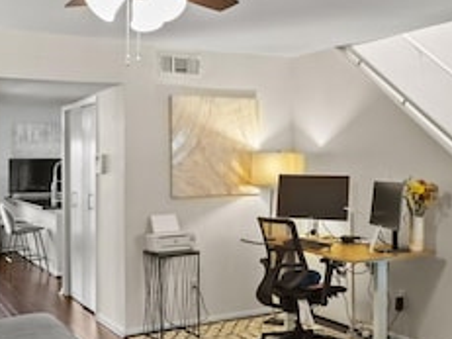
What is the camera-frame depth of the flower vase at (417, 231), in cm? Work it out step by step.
Edge pixels: (418, 215), (416, 252)
Actual size parallel to the image plane ~ 26.7 cm
Size in pixels = sqrt((418 - 416)**2 + (252 - 215)**2) = 37 px
Focal length ~ 610 px
Distance = focal length * actual size / size in pixels = 610 * 26.7 / 37 = 440.2 cm
